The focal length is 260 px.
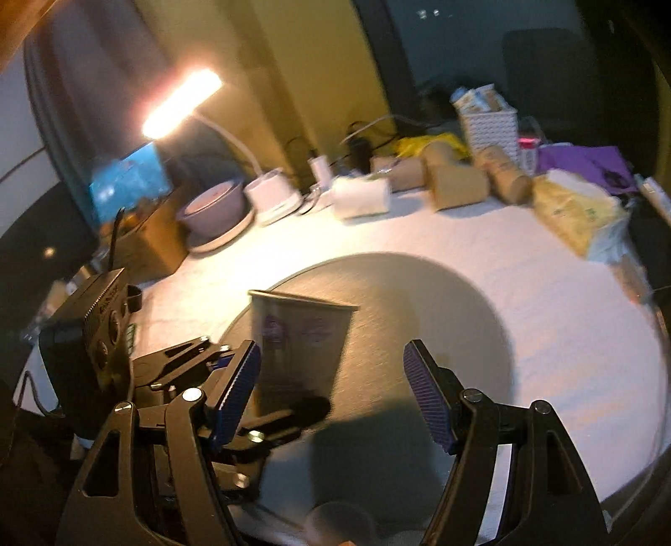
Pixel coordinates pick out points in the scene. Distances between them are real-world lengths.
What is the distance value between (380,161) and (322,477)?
43.8 centimetres

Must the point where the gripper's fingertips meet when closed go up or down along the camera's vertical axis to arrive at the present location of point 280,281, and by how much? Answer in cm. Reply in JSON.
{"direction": "up", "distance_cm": 2.8}

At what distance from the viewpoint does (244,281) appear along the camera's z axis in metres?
0.391

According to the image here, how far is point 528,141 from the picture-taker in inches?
12.89

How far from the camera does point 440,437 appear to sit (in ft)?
0.220

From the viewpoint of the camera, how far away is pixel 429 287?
10.18 inches

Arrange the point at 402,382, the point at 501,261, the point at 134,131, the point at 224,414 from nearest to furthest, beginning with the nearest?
the point at 224,414
the point at 402,382
the point at 501,261
the point at 134,131

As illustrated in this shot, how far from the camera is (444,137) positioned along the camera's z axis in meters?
0.413

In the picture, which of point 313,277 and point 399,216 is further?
point 399,216

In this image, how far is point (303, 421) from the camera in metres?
0.131

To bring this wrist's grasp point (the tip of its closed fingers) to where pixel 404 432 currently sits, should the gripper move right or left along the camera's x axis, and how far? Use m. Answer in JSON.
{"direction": "right", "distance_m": 0.054}

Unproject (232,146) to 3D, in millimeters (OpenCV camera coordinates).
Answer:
(-213, -276, 479)

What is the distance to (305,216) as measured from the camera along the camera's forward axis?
0.486 m

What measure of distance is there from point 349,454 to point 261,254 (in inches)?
13.66

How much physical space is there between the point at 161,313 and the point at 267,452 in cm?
40.5

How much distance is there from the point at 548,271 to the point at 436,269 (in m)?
0.135

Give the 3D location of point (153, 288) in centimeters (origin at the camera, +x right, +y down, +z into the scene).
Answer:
(-39.9, 2.9, 48.2)

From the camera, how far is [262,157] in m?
0.498

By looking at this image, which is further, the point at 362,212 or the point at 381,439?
the point at 362,212

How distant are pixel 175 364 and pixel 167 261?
408 millimetres

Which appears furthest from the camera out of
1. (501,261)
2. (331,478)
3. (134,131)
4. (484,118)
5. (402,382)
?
(134,131)

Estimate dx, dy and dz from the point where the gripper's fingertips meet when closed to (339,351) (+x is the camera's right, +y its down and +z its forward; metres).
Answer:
(0.003, 0.007, 0.015)

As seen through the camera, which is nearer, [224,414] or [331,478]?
[224,414]

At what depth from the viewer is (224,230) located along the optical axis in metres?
0.513

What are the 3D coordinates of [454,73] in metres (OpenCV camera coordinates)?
(0.288, -0.470, 0.414)

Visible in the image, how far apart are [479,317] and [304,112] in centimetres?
46.4

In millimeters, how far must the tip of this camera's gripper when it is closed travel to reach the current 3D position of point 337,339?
14
